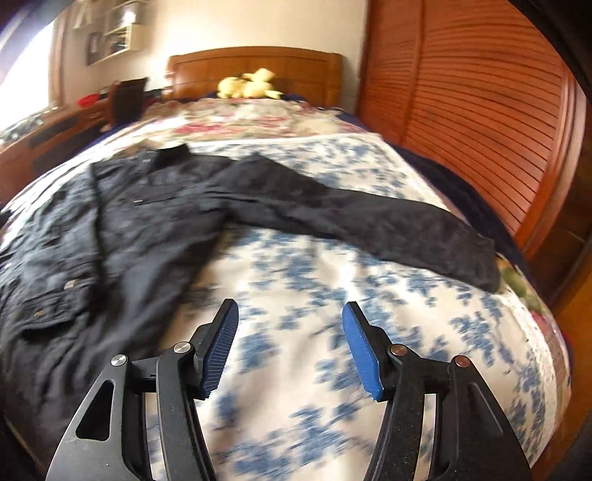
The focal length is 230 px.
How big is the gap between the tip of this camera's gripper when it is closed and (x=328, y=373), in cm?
6.8

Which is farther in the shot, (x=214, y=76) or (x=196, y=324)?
(x=214, y=76)

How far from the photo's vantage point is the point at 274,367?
0.155 m

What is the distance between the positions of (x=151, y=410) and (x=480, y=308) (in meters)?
0.297

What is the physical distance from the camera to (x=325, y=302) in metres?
0.215

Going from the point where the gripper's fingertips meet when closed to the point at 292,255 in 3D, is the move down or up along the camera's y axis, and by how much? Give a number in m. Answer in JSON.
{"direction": "up", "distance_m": 0.025}

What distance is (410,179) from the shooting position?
0.399 metres

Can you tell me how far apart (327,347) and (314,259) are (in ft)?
0.378

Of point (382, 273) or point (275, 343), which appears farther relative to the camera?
point (382, 273)

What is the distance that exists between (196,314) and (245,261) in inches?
3.46

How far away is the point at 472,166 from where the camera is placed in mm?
424

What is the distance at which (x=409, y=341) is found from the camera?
157 millimetres

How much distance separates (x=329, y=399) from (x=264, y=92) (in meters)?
1.697

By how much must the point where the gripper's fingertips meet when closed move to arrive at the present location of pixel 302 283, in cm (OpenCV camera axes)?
(1.2, 0.4, 10.6)

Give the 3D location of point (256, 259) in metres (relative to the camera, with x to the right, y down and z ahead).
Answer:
(-0.039, 0.016, 0.263)

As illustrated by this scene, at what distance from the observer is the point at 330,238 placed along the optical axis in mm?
295

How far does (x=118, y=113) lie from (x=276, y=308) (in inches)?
63.19

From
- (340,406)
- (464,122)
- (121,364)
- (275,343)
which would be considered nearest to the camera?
(121,364)

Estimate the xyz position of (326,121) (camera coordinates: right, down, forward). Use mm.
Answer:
(137, -467, 763)

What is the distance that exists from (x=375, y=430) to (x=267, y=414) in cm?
7.4

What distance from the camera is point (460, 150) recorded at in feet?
1.518

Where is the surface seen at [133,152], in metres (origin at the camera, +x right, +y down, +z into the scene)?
(-0.511, -0.304, 0.572)

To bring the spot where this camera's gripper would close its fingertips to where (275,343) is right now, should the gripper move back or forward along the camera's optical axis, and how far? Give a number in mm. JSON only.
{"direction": "forward", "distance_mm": 46}

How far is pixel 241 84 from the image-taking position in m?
1.315

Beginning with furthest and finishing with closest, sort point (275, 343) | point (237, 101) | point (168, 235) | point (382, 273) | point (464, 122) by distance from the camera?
point (237, 101), point (464, 122), point (168, 235), point (382, 273), point (275, 343)

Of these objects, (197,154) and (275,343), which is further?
(197,154)

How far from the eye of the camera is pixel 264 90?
1330 millimetres
